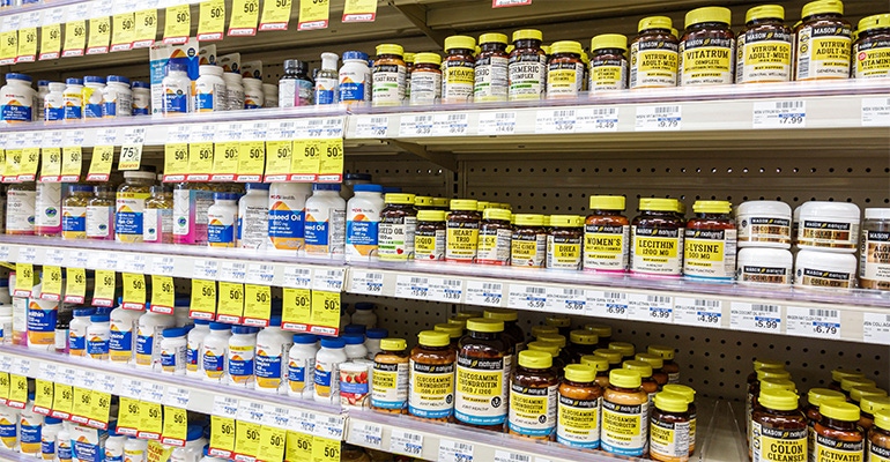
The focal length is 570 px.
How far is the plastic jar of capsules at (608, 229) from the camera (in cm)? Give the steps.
Edges: (607, 195), (605, 272)
Real span ≈ 15.9 cm
Apparent span = sqrt((607 - 605)^2 + (272 - 195)^2) = 77 px
Distance from the camera = focal length * real span / apparent span = 570 * 15.9 / 77 = 117.7 cm
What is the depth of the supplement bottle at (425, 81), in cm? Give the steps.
Edges: (426, 52), (425, 104)
Real span ≈ 11.9 cm
Apparent span = sqrt((426 - 425)^2 + (104 - 52)^2) = 52 px
Distance from the camera = focal length * real span / apparent span = 570 * 11.9 / 52 = 130.4 cm
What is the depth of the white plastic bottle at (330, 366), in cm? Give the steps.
Edges: (335, 337), (322, 402)
Real span ≈ 16.4 cm
Apparent span = sqrt((335 - 322)^2 + (402 - 337)^2) = 66 px
Distance from the camera = focal length * real span / apparent span = 570 * 16.4 / 66 = 141.6 cm
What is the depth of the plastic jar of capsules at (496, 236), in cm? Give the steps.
Edges: (497, 207), (492, 264)
Real span ≈ 12.8 cm
Apparent span = sqrt((497 - 492)^2 + (264 - 207)^2) = 57 px
Distance from the camera = focal length * real span / apparent span = 570 * 12.8 / 57 = 128.0 cm
